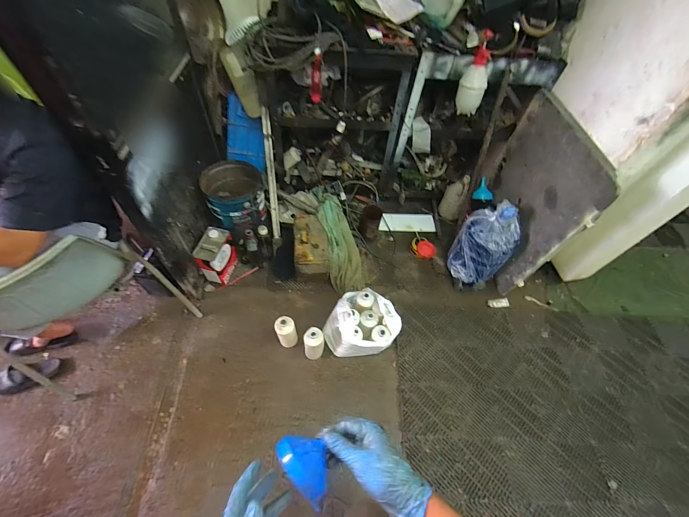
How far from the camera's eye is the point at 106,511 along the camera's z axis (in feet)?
3.42

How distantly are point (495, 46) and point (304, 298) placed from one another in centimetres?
142.8

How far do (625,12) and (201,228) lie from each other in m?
1.89

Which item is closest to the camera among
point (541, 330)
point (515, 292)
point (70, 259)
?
point (70, 259)

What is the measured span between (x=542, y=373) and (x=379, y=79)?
158.4 centimetres

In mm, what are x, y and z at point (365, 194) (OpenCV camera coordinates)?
(136, -415, 1936)

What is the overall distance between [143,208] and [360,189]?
1237 millimetres

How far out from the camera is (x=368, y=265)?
5.493 feet

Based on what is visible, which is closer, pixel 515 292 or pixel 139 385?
pixel 139 385

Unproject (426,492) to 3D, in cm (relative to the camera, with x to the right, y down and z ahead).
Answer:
(9.9, 28.0, 35.7)

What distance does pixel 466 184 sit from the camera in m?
1.69

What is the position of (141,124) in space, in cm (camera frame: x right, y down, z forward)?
(-66.5, -44.0, 97.5)

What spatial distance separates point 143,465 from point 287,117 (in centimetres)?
166.5

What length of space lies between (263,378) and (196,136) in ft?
3.80

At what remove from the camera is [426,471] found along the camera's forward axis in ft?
3.76

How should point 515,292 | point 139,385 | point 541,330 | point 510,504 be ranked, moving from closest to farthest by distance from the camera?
point 510,504 → point 139,385 → point 541,330 → point 515,292

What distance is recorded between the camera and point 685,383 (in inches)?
55.49

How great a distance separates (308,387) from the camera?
131.4 cm

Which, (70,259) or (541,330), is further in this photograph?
(541,330)

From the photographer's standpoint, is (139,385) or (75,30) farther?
(139,385)

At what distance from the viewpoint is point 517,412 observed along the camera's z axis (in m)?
1.29

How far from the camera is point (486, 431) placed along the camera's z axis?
1.25m

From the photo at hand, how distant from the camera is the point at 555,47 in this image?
128.7 cm
